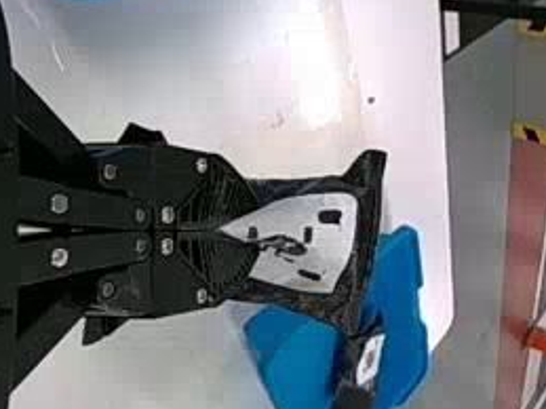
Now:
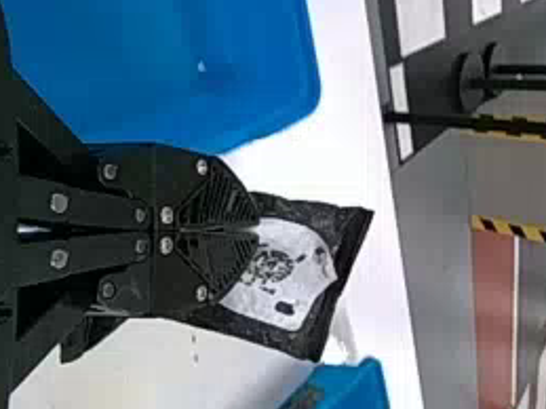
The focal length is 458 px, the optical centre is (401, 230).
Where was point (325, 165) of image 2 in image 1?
[374, 5]
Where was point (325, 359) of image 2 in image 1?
hidden
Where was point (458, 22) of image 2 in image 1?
out of view
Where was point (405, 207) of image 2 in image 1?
[450, 108]
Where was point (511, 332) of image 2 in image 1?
[540, 249]
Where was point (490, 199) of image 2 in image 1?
[536, 106]
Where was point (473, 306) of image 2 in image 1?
[505, 219]
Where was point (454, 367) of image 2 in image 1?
[480, 277]
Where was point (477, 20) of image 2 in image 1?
out of view
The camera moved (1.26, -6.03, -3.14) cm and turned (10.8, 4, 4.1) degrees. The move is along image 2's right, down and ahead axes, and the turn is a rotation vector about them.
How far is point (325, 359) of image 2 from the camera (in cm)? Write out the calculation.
Same point in image 1: hidden, so can't triangulate
Depth by eye ≈ 59.4 cm
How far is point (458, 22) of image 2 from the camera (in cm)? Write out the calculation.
Same point in image 1: out of view, so can't triangulate
Depth by eye ≈ 227.2 cm
